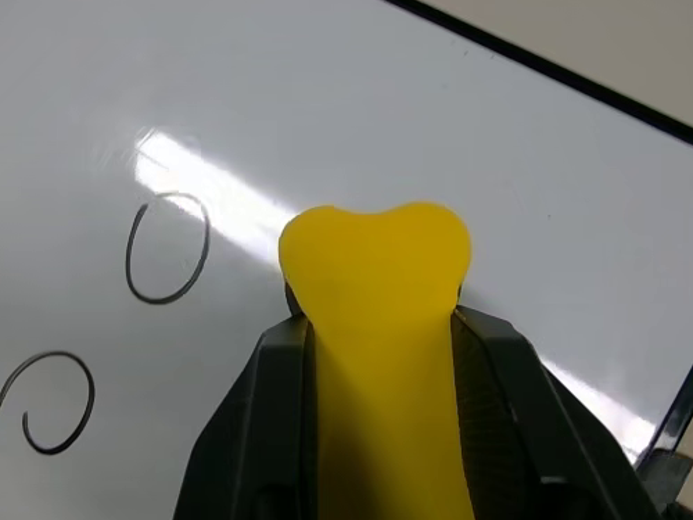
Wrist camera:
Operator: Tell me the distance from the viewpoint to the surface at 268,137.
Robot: 156 millimeters
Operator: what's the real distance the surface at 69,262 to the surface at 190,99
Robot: 58 millimeters
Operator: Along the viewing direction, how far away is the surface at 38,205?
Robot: 155 millimeters
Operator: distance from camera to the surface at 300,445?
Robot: 63 millimeters
